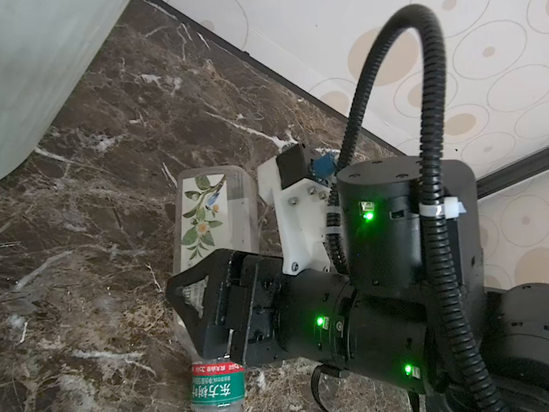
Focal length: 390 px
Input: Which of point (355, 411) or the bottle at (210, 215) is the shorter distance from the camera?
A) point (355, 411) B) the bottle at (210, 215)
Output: B) the bottle at (210, 215)
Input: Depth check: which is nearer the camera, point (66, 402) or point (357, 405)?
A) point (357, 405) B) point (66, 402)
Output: B) point (66, 402)
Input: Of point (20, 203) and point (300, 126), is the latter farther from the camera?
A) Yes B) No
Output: A) Yes
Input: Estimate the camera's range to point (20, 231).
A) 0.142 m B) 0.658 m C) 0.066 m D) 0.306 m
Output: D) 0.306 m
